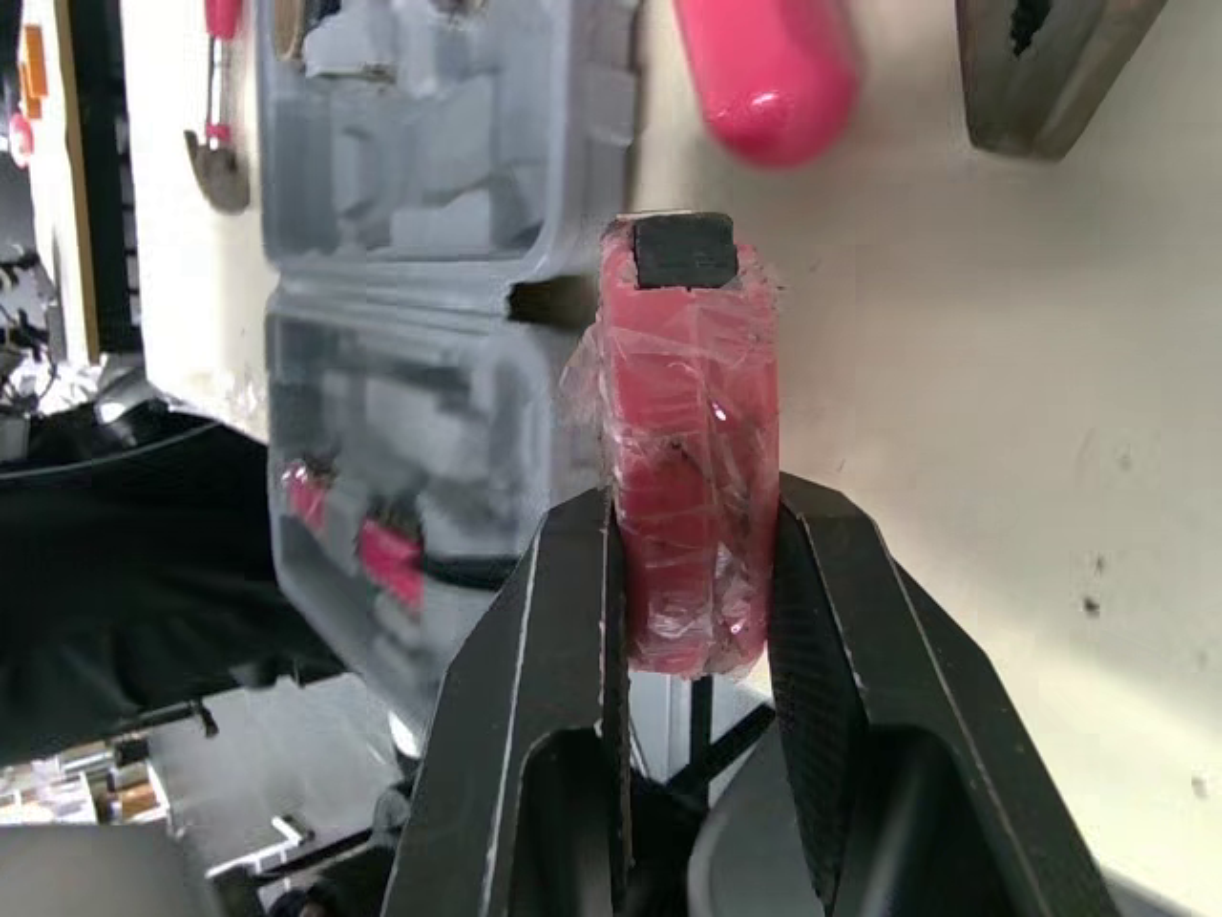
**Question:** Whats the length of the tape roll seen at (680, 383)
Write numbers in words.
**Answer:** five centimetres

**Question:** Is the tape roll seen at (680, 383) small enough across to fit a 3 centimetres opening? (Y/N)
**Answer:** Y

